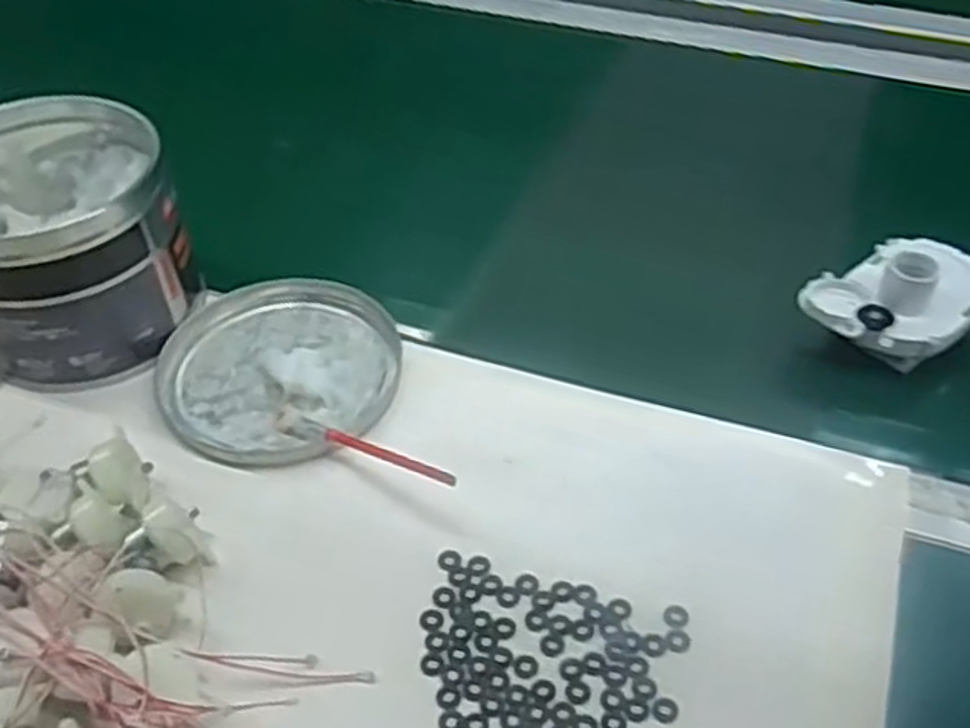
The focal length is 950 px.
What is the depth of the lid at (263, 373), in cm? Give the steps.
Edges: (154, 373), (401, 373)
Real span ≈ 13.6 cm
Span in the image = 401 − 154 = 247 px
Depth = focal length × real span / span in the image = 950 × 13.6 / 247 = 52.3 cm
